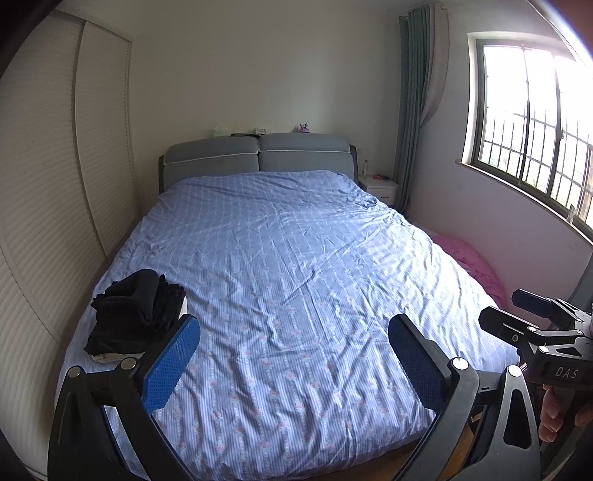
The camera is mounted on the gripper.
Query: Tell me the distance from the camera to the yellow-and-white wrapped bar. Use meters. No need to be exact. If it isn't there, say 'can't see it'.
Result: can't see it
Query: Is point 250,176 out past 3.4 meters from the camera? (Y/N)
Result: N
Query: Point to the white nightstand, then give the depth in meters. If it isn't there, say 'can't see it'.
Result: 382,187, 2.3 meters
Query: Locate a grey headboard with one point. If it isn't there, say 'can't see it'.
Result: 259,155
